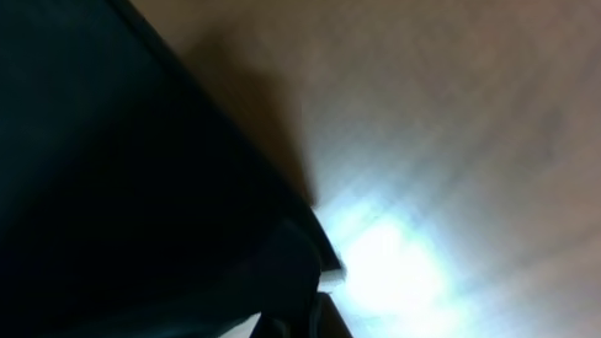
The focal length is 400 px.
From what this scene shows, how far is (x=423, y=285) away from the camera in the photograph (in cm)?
20.0

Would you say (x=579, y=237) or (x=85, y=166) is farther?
(x=579, y=237)

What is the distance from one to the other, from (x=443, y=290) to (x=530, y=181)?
6.8 cm

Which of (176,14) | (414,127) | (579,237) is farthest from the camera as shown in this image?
(579,237)

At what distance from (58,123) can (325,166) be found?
0.109m

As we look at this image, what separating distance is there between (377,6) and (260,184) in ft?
0.280

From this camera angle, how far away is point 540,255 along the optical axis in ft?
0.643

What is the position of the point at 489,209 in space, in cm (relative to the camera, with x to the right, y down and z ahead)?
(8.8, 1.9, 18.5)

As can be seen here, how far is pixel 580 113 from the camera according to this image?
0.169 metres

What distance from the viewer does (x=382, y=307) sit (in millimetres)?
204

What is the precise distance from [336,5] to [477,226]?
0.119 m

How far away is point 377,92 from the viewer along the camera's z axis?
16.2 centimetres

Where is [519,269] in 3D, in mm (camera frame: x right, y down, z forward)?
(110, 51, 199)

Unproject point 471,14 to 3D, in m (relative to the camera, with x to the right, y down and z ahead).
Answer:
(0.064, -0.059, 0.152)

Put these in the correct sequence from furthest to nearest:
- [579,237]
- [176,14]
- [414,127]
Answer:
[579,237]
[414,127]
[176,14]

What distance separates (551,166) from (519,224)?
31mm

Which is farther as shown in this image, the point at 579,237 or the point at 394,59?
the point at 579,237

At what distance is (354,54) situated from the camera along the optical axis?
6.14 inches

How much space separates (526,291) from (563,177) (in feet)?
0.213

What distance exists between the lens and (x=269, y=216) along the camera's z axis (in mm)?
180

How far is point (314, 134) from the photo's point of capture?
0.549 feet

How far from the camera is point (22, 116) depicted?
15.4 centimetres

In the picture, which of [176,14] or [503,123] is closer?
[176,14]
